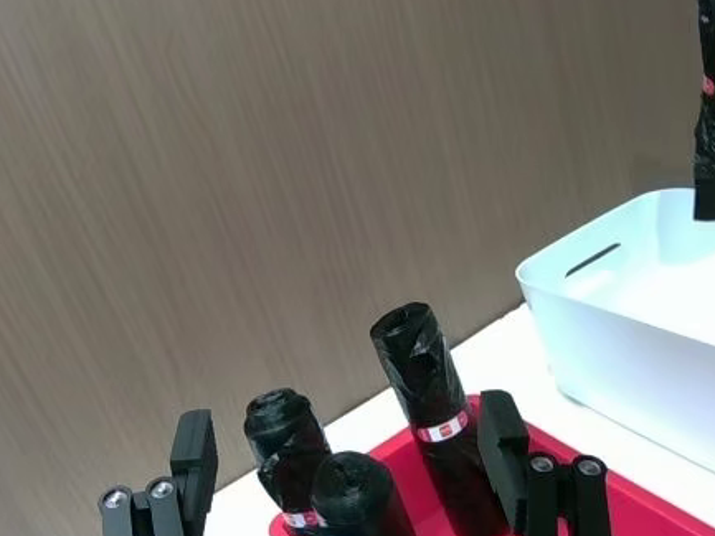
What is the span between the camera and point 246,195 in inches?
21.82

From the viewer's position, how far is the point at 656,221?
0.616 m

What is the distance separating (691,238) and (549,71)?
0.732 ft

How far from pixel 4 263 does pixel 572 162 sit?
0.579 metres

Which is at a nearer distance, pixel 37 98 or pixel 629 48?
pixel 37 98

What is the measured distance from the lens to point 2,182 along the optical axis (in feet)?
1.509

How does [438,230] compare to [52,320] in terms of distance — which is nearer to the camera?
[52,320]

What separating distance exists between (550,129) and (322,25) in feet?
0.954

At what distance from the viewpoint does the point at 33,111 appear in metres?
0.460

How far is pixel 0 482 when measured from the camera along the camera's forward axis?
502 mm

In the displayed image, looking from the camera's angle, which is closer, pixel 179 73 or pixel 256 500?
pixel 179 73

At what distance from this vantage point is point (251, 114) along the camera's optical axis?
0.542 metres

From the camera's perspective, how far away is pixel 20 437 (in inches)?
19.81

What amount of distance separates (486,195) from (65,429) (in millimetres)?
452

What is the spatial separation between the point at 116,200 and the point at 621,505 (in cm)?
40.3

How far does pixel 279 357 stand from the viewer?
0.601 meters

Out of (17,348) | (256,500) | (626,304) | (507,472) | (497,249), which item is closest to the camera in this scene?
(507,472)

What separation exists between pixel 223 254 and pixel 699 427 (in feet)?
1.224

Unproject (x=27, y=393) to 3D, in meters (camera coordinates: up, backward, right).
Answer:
(-0.097, -0.498, -0.256)

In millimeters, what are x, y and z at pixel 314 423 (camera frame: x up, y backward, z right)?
(-90, -388, -26)

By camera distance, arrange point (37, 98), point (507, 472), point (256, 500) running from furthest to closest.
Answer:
point (256, 500)
point (37, 98)
point (507, 472)

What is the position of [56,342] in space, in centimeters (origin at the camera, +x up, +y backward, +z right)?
(-5.8, -50.2, -23.5)

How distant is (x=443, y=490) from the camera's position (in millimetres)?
444
